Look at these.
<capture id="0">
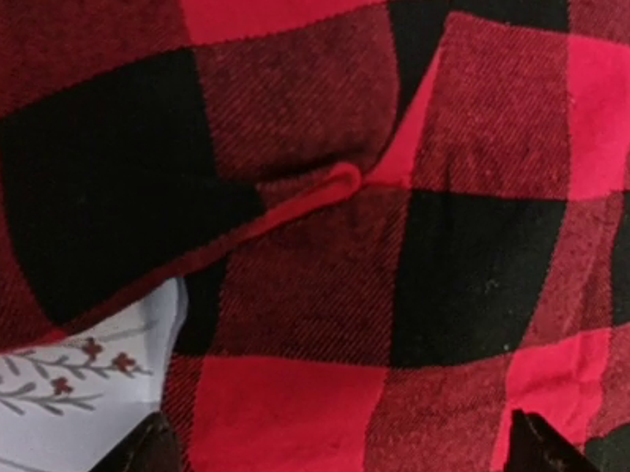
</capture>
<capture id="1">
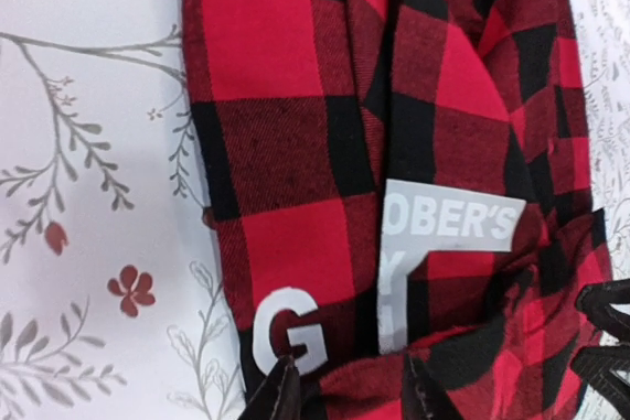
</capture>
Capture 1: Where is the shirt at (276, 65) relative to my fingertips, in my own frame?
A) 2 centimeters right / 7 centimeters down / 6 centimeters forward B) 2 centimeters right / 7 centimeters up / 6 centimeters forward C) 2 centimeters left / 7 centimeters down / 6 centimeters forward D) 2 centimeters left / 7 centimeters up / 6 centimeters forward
D
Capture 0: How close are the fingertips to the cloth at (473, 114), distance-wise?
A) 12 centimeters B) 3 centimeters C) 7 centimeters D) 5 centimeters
C
